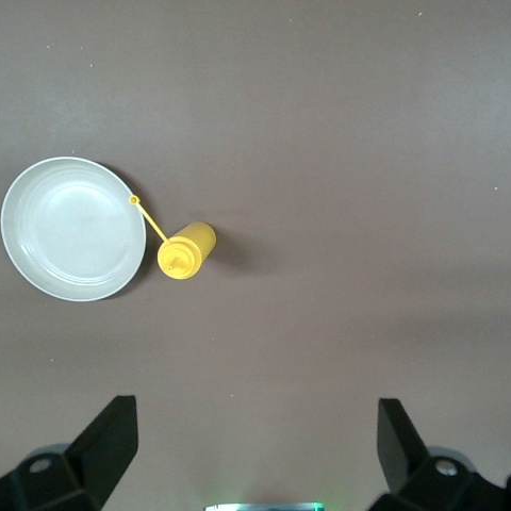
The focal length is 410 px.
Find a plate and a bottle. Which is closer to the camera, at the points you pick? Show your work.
Plate: pixel (72, 229), depth ≈ 57.6 cm
Bottle: pixel (187, 250), depth ≈ 43.9 cm
Comparison: 43.9 < 57.6
Closer: bottle
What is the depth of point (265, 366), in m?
0.623
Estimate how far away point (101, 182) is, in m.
0.559
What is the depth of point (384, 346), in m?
0.616
